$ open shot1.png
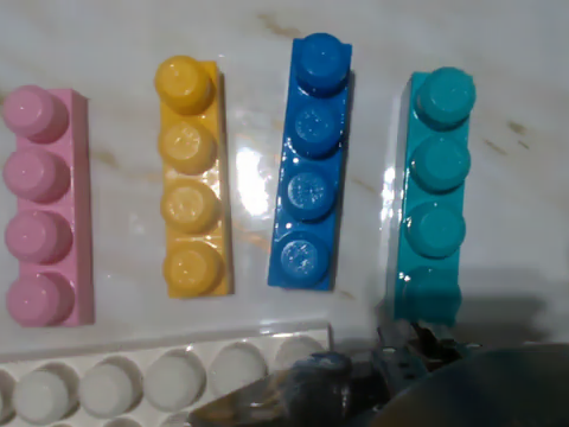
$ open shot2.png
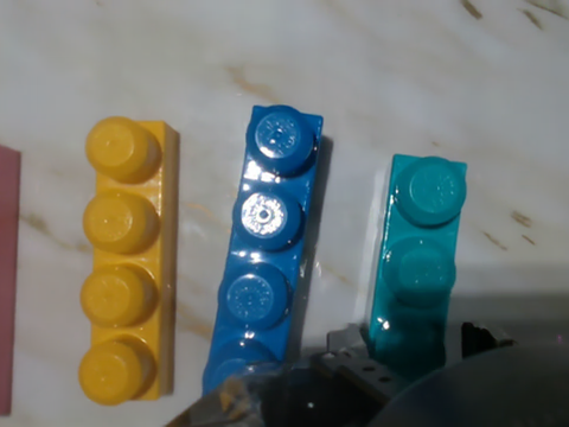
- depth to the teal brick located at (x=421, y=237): 207 mm.
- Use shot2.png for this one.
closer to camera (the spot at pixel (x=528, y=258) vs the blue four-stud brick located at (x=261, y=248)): The blue four-stud brick located at (x=261, y=248).
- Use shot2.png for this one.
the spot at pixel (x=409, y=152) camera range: 260 mm.
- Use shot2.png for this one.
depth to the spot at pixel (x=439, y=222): 204 mm.
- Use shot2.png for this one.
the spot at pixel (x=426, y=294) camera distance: 199 mm.
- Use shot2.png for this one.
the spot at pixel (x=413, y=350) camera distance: 205 mm.
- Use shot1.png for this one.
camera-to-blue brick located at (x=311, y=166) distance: 243 mm.
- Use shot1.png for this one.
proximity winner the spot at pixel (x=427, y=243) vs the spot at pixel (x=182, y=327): The spot at pixel (x=427, y=243).
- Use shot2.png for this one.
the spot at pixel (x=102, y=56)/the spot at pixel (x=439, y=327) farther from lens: The spot at pixel (x=102, y=56).
